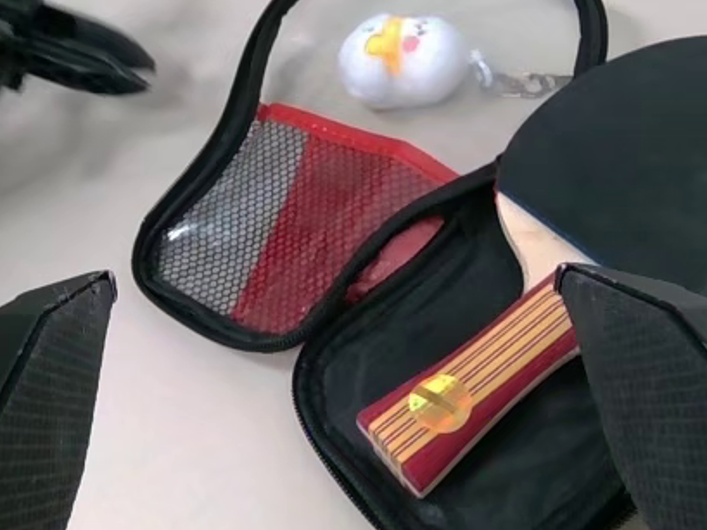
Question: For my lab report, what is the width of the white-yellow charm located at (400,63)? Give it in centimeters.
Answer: 4.5cm

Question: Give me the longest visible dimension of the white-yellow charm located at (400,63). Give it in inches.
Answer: 2.6in

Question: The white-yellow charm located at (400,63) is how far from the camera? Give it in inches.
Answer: 13.0in

